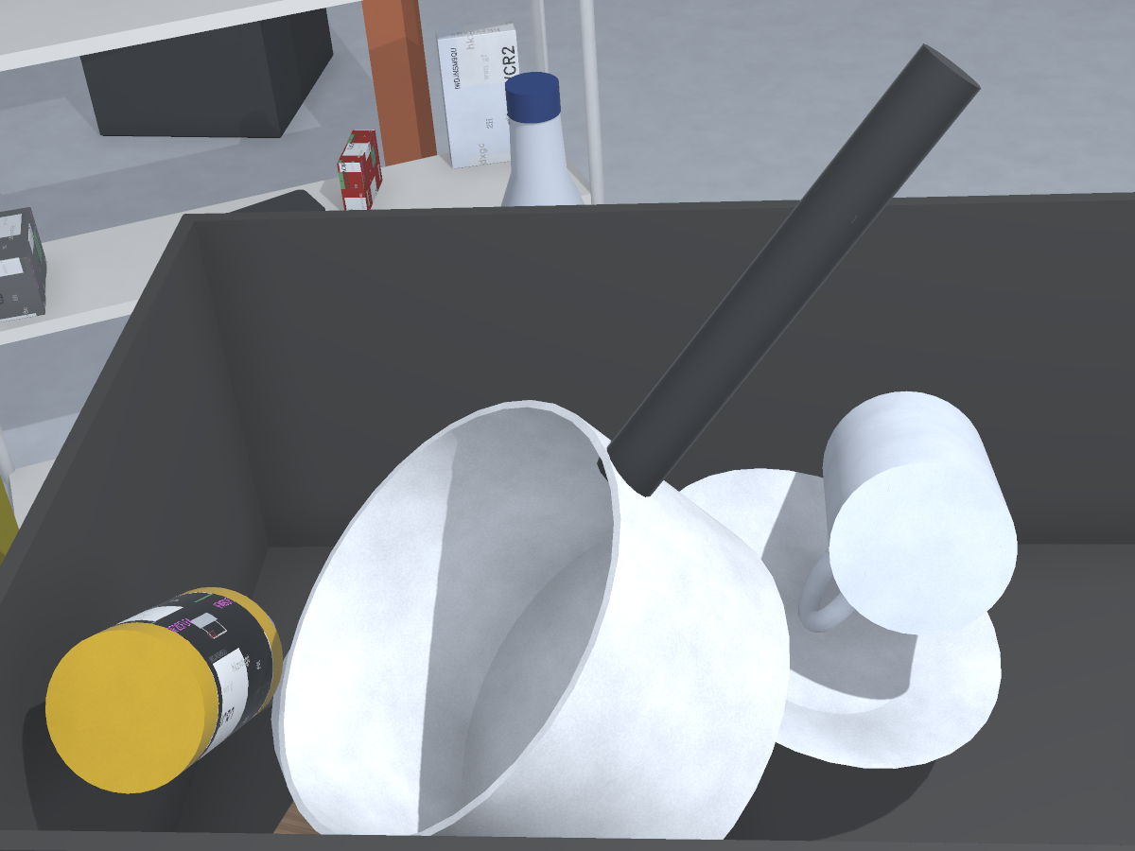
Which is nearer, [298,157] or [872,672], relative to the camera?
[872,672]

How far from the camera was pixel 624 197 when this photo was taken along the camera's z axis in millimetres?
2647

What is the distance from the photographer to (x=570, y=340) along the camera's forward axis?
2.785 ft

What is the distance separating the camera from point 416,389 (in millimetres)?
874

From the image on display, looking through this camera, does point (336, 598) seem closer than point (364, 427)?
Yes

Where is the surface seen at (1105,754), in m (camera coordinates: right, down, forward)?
(0.259, 0.158, 0.785)

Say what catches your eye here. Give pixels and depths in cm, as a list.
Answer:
- pot [523, 571]: 67.9 cm
- mug [910, 520]: 68.2 cm

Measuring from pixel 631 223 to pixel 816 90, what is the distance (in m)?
2.211

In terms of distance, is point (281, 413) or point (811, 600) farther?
point (281, 413)

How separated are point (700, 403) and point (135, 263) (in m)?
1.504

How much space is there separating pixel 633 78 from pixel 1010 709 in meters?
2.334

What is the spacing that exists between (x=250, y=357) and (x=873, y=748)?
38.6cm

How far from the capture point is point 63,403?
2275 mm

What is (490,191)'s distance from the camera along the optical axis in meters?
2.004

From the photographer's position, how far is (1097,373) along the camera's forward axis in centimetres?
83.8

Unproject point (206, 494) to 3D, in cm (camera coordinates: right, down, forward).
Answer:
(-18.5, 3.5, 83.7)

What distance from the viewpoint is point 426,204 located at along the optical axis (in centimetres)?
198.7

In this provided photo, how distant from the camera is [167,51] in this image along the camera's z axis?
9.276 ft
